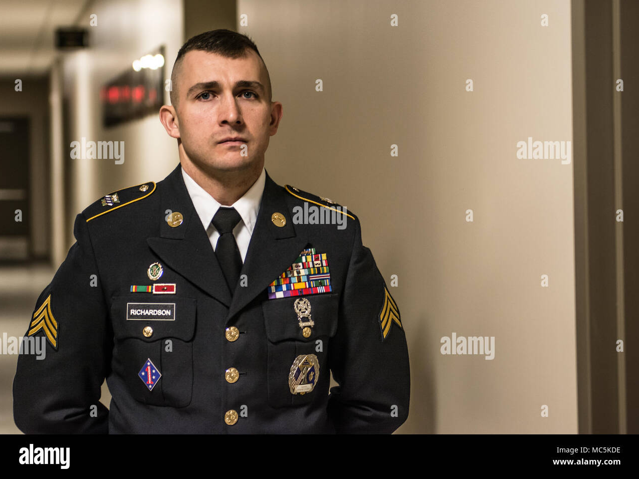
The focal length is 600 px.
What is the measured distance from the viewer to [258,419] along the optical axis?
3.34 feet

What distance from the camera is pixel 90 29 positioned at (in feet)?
11.1

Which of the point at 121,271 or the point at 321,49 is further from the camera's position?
the point at 321,49

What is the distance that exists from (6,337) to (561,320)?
3.08 metres

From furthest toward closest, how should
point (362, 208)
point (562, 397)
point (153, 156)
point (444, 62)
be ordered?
point (153, 156), point (362, 208), point (444, 62), point (562, 397)

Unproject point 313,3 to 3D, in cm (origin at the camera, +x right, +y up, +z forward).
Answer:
(-2, 67, 169)

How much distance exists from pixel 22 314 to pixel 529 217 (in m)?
3.44

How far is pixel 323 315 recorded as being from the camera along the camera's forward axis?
1.08 metres

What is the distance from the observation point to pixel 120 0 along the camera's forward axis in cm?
290

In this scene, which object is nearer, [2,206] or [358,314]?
[358,314]

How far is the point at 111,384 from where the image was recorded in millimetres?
1070

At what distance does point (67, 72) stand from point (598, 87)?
3.74 meters

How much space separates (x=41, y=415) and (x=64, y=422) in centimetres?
4

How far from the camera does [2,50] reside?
13.7ft

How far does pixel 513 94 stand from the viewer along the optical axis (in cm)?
109

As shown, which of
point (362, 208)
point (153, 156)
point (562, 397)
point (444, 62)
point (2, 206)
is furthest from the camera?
point (2, 206)

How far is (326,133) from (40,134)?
3780 mm

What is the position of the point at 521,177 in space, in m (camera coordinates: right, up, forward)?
(0.37, 0.11, 1.08)

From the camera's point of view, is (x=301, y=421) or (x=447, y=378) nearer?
(x=301, y=421)

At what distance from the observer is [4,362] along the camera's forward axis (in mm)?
3159

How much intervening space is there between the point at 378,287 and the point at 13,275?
4.86 meters

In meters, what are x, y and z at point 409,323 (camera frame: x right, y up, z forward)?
(0.22, -0.20, 1.45)

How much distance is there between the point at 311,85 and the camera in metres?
1.72
